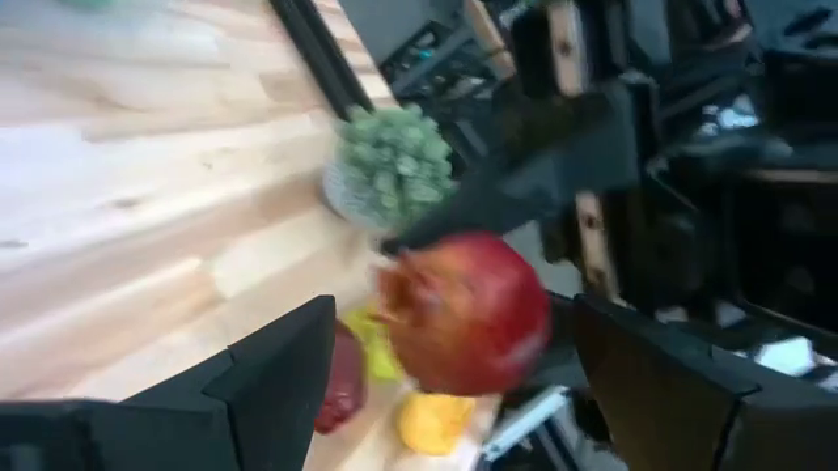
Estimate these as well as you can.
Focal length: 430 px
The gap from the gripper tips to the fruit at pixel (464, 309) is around 0.006m.
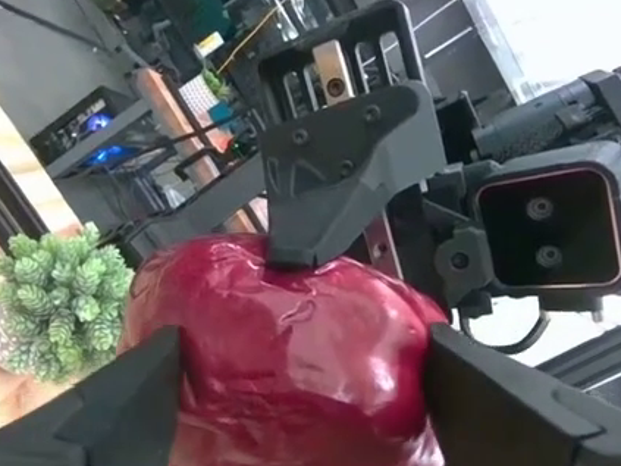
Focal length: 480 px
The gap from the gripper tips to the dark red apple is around 0.023m.
